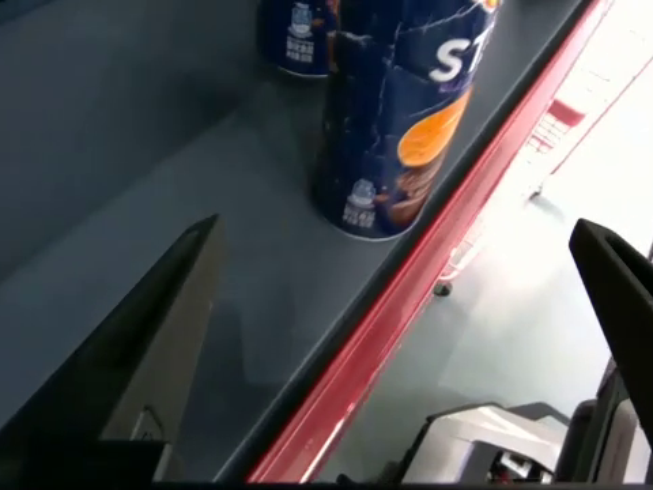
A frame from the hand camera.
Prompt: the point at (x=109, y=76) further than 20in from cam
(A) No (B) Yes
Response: A

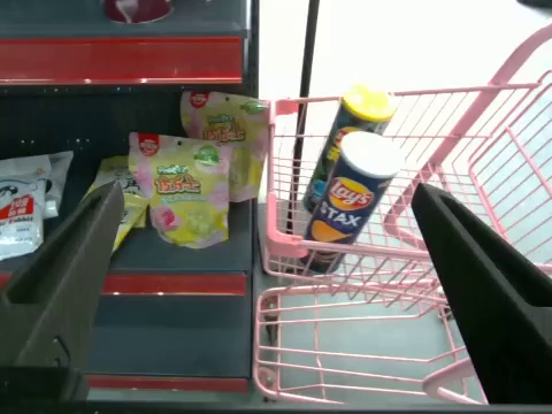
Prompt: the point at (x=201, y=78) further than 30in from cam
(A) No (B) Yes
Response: A

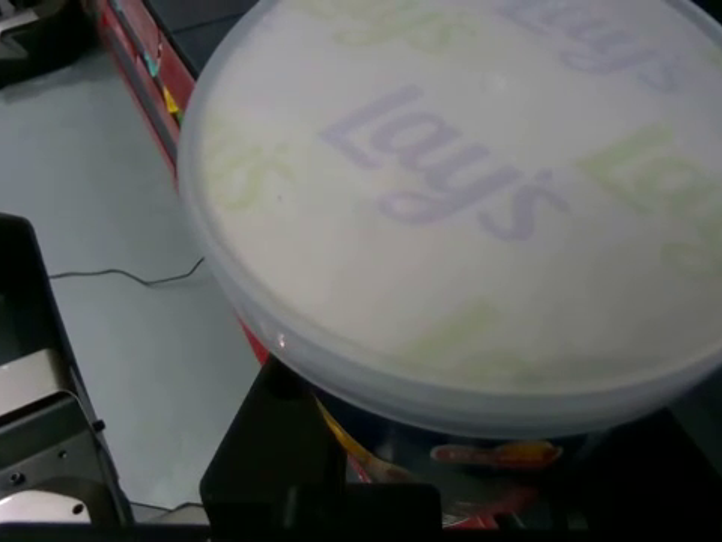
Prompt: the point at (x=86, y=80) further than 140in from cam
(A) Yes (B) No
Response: B

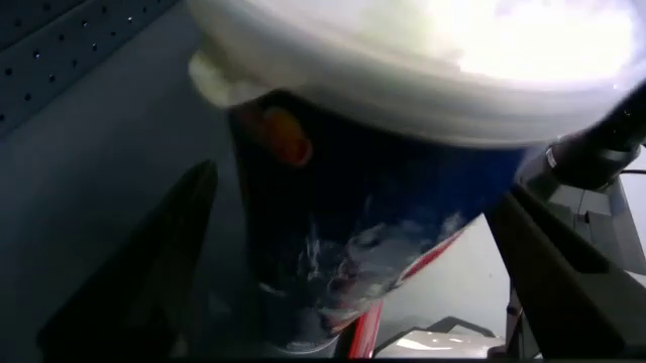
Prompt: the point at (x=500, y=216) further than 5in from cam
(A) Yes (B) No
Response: B

